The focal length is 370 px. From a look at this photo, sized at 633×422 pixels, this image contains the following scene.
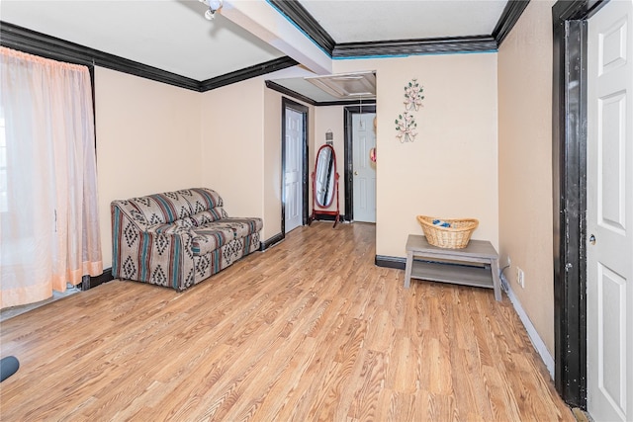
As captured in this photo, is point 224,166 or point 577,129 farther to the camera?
point 224,166

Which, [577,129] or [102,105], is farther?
[102,105]

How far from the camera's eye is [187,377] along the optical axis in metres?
2.09

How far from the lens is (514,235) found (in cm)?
299

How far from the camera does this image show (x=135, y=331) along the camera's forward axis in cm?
265

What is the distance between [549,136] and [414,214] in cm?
197

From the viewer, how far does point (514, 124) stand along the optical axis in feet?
9.57

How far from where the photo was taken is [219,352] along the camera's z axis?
2365 mm

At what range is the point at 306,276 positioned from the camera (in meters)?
3.90

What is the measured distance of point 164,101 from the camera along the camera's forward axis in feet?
14.2

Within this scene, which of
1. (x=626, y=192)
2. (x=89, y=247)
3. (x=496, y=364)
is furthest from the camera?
(x=89, y=247)

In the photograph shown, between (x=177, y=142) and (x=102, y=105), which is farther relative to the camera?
(x=177, y=142)

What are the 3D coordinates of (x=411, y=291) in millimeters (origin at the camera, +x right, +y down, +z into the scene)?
(879, 738, 3441)

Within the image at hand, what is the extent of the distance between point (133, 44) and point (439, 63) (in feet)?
9.66

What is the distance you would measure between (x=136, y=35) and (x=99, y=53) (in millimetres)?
480

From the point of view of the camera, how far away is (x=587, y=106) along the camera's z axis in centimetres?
172

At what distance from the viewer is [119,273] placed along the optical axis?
375cm

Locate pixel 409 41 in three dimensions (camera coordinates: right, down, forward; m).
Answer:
(0.94, -1.71, 3.75)

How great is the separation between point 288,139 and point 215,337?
3.85 meters

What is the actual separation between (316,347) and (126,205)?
8.02 feet

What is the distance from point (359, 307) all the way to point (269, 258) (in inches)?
70.5

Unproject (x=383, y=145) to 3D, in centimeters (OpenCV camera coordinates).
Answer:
(72, -70, 403)

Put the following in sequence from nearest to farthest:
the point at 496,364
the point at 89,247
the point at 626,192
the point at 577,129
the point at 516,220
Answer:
the point at 626,192, the point at 577,129, the point at 496,364, the point at 516,220, the point at 89,247
